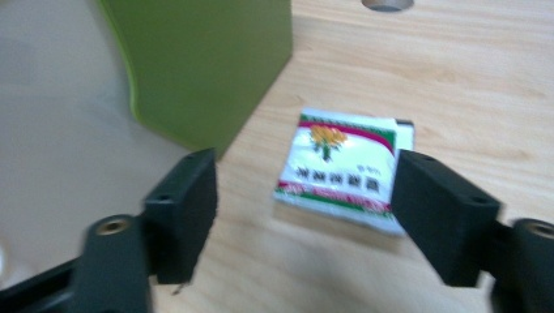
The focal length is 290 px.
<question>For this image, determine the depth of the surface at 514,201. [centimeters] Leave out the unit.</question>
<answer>14.4</answer>
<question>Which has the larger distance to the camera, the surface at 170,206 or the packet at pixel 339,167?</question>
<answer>packet at pixel 339,167</answer>
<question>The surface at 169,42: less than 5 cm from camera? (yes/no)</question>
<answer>no</answer>
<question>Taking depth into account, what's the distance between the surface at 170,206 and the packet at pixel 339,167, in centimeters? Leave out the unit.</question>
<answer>10.7</answer>
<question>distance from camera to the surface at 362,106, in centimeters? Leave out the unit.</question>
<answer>19.4</answer>
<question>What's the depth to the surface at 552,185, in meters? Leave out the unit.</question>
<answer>0.147</answer>
